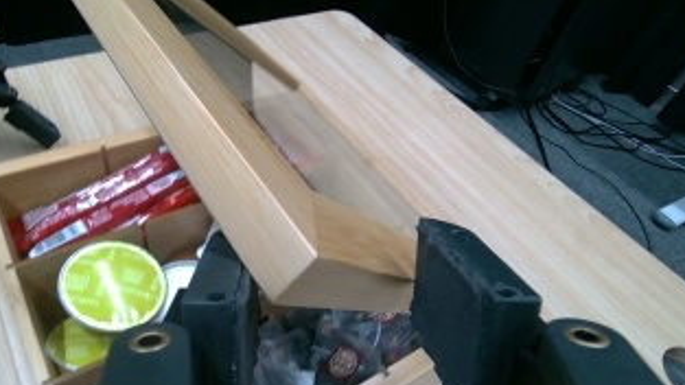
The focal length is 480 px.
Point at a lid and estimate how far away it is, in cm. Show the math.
Location: (112, 281)
Endpoints: (61, 302), (161, 269)
Apparent size = √((161 - 61)² + (302 - 269)²) = 105 px
Physical size ≈ 5.2 cm
Depth = focal length × physical size / apparent size = 480 × 5.2 / 105 = 23.8 cm
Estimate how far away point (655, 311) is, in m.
0.38
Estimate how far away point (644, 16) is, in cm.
170.4
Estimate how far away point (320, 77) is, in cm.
52.4
